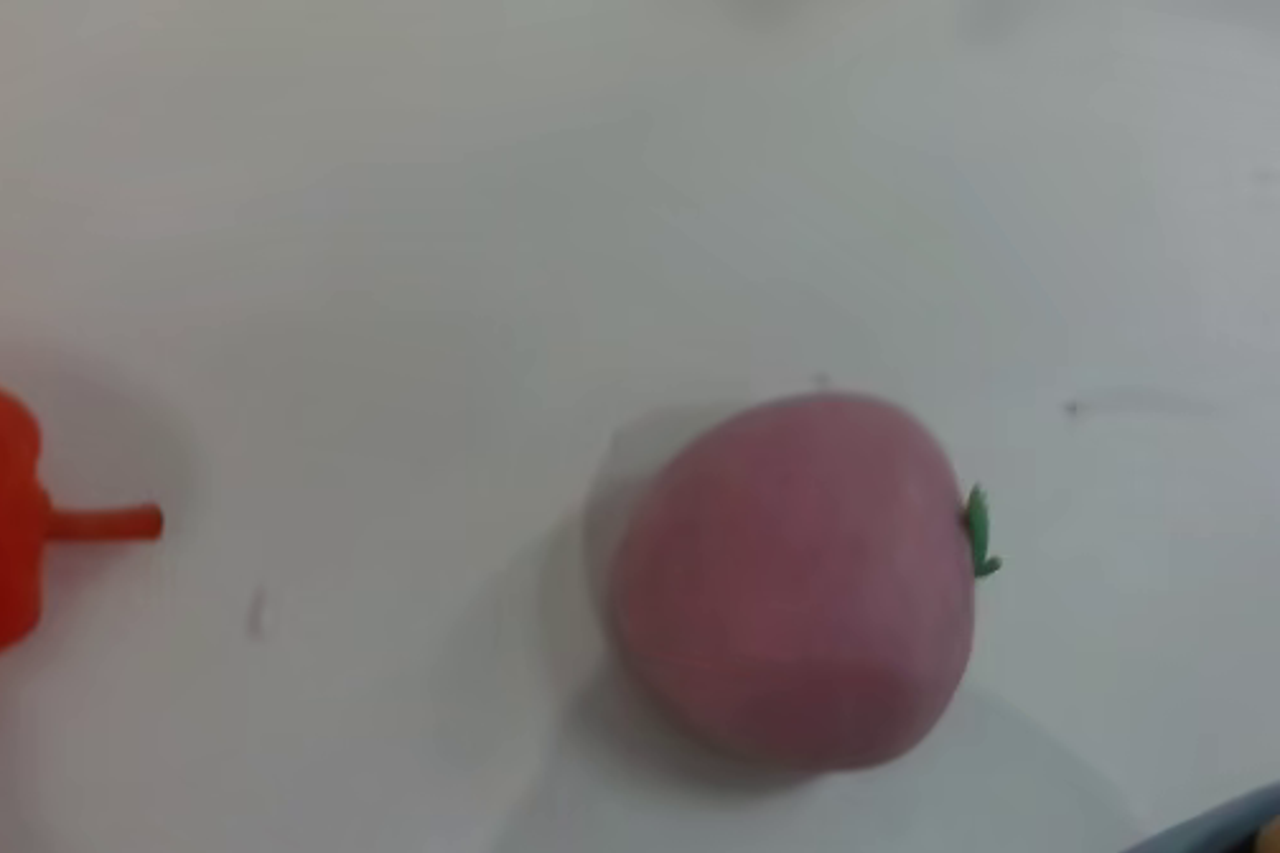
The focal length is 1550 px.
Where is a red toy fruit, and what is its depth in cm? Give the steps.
Position in the image: (790, 584)
Endpoints: (731, 753), (878, 400)
Span in the image = √((878 − 731)² + (753 − 400)²) = 382 px
Actual span ≈ 5.8 cm
Distance = focal length × actual span / span in the image = 1550 × 5.8 / 382 = 23.5 cm
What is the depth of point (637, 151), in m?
0.294
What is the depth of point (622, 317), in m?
0.283
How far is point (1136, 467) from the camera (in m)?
0.303
